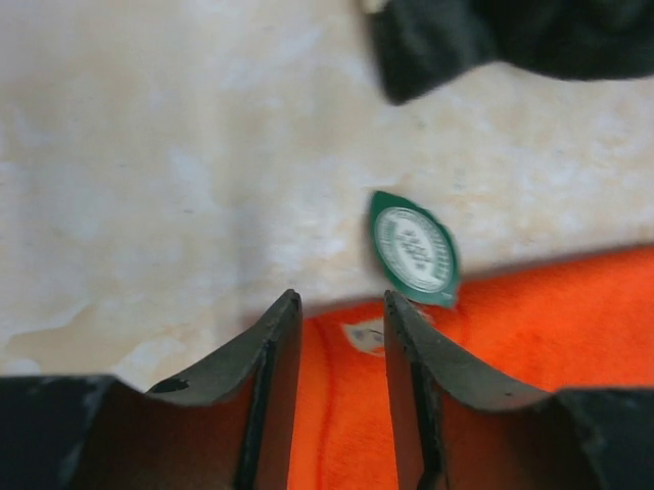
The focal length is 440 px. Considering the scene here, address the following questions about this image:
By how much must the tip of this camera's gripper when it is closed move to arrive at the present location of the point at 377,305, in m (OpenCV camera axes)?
(0.019, 0.010, 0.062)

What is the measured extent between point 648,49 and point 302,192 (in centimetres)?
16.7

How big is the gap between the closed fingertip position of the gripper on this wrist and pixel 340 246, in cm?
5.7

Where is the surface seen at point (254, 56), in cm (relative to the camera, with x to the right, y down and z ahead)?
(-2.9, -7.6, 17.7)

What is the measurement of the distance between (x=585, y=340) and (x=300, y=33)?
0.250m

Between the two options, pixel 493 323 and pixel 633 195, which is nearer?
pixel 493 323

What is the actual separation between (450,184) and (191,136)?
0.128 m

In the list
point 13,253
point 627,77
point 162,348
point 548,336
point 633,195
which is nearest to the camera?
point 13,253

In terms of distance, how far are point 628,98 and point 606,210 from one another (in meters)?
0.074

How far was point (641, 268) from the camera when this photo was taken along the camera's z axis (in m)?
0.290

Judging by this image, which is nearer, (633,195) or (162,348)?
(162,348)

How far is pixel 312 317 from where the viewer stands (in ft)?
0.648

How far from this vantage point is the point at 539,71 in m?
0.211

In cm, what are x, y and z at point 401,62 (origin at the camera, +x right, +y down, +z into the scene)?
(3.3, -8.1, 19.4)

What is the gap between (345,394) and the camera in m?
0.195

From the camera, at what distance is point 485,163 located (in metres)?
0.234

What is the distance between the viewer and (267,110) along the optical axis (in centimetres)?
18.2

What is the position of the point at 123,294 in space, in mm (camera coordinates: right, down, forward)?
(-77, 19, 168)

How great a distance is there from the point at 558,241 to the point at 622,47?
11.5 cm

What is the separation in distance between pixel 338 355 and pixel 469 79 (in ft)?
0.501

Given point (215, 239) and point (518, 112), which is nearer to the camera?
point (215, 239)

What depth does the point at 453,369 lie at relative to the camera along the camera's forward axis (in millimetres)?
82

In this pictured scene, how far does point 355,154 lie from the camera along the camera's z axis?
20.1 centimetres

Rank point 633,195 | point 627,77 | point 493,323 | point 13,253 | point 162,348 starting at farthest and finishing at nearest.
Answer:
point 633,195
point 493,323
point 627,77
point 162,348
point 13,253

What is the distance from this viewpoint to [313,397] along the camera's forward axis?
0.192m

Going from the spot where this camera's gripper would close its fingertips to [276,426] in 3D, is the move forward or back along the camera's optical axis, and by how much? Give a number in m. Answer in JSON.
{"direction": "back", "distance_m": 0.060}

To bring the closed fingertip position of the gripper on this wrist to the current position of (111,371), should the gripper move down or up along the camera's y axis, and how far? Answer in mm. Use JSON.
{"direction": "down", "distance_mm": 29}
